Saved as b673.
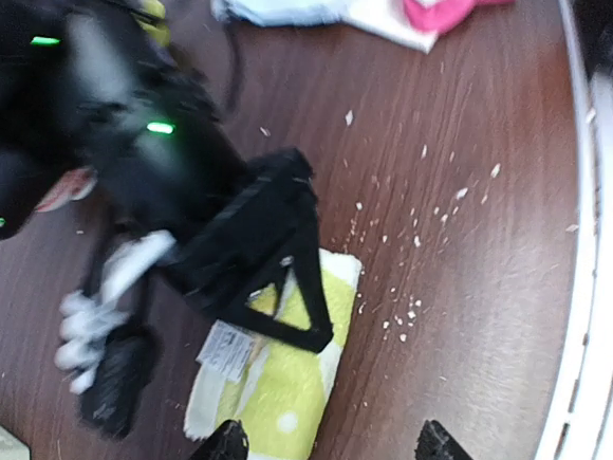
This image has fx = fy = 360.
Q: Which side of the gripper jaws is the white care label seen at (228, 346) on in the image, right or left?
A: left
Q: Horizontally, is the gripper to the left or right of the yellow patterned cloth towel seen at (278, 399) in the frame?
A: right
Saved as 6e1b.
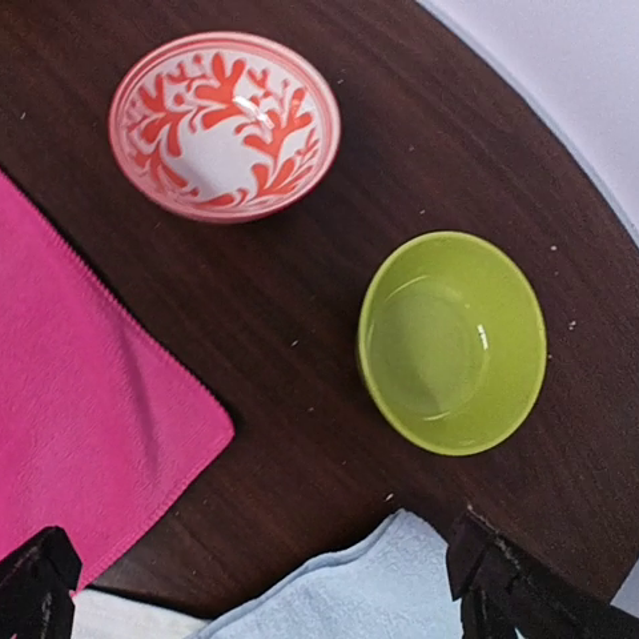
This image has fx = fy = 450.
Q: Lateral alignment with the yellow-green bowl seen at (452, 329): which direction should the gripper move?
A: right
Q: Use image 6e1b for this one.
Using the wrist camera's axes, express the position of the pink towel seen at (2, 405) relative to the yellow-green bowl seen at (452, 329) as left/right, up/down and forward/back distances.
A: 26.0 cm left, then 4.2 cm down, then 2.8 cm back
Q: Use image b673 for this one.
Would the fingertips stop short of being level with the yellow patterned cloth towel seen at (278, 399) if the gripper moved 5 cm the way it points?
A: yes
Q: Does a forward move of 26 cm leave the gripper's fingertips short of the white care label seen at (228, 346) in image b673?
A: no
